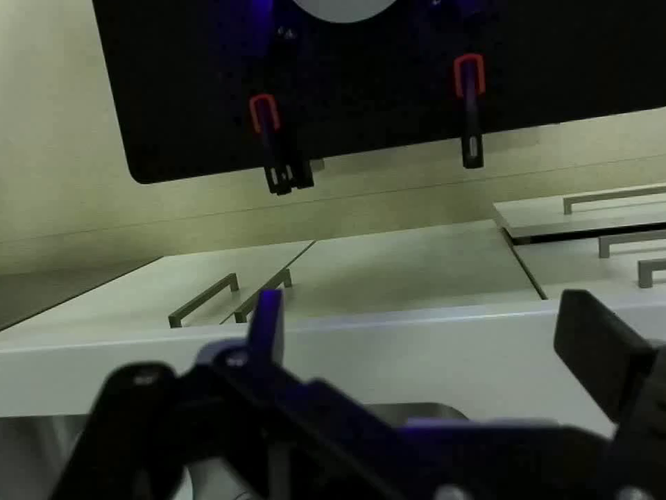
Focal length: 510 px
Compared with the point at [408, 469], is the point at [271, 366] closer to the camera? no
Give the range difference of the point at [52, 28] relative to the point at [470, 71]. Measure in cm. 65 cm
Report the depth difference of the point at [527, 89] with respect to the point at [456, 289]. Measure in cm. -19 cm
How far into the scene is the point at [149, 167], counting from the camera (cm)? 53 cm
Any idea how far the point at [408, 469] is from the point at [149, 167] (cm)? 51 cm
